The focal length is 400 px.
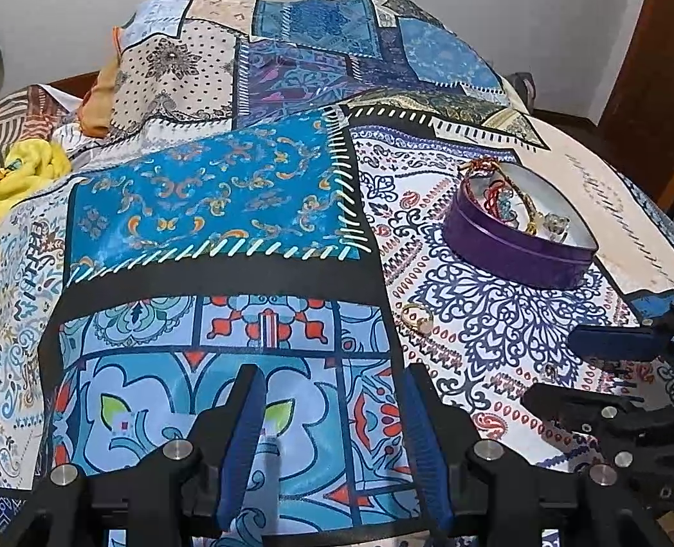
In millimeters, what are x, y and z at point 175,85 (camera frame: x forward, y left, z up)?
(498, 235, 276)

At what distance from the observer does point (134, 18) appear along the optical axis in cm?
56.4

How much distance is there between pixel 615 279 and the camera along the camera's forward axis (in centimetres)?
23.1

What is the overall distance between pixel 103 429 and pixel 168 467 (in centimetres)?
9.9

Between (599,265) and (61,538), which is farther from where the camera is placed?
(599,265)

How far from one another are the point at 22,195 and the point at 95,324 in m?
0.342

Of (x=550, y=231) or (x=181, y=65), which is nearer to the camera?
(x=550, y=231)

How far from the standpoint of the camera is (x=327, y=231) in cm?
24.9

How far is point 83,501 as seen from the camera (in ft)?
0.184

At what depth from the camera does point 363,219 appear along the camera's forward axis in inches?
10.32

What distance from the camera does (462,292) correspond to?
0.724ft

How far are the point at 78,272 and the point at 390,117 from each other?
0.902 feet

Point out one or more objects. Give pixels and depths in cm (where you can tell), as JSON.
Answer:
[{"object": "patchwork bedspread", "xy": [218, 202], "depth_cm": 25.5}, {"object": "purple heart-shaped box", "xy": [514, 247], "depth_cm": 21.0}, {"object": "gold ring", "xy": [419, 314]}]

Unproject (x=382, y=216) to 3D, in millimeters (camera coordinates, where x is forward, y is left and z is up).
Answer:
(269, -32, 39)

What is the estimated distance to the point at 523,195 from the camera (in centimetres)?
24.7

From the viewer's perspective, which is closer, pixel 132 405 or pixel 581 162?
pixel 132 405

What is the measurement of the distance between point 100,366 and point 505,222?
0.223 metres

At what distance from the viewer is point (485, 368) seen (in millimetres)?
188
